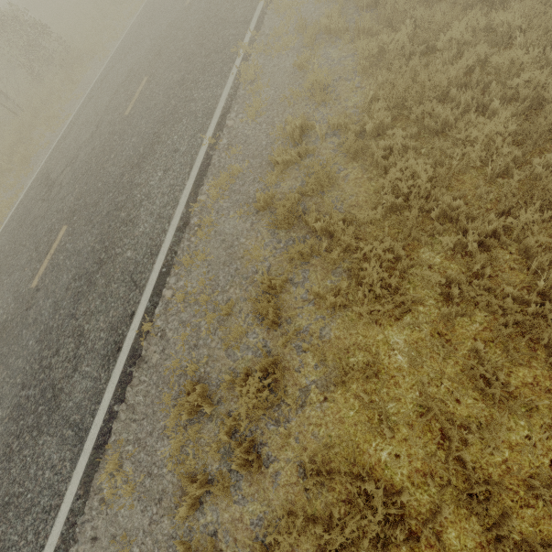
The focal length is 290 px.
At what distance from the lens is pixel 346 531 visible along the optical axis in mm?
2960

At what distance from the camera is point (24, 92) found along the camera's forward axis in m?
15.8

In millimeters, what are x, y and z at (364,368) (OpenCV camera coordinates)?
(1239, 1291, 4035)

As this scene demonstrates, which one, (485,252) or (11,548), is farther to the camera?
(11,548)

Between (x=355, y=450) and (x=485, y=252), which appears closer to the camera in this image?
(x=355, y=450)

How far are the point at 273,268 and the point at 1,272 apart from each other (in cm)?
808

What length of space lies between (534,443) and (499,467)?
0.46 meters

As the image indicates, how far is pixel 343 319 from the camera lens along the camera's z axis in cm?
439

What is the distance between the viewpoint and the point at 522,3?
5.50 metres

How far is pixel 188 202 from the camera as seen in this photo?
263 inches

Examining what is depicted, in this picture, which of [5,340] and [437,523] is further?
[5,340]

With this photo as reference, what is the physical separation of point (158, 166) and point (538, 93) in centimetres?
774

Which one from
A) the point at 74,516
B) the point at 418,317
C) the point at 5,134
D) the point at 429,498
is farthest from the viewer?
the point at 5,134

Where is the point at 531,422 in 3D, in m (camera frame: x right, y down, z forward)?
(2.90, 1.66, 3.23)

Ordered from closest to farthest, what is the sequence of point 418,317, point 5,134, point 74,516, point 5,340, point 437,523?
point 437,523 < point 418,317 < point 74,516 < point 5,340 < point 5,134

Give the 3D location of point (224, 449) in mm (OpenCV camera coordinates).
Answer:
(-737, 2510, 4205)

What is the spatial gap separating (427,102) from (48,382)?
8.73 meters

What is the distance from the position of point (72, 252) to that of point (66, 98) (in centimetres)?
954

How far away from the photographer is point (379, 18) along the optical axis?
683cm

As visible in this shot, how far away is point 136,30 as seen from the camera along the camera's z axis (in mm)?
12531

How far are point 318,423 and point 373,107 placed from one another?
5578 millimetres

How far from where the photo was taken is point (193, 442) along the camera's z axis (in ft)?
14.5

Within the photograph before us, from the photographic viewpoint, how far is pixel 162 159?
25.0 ft
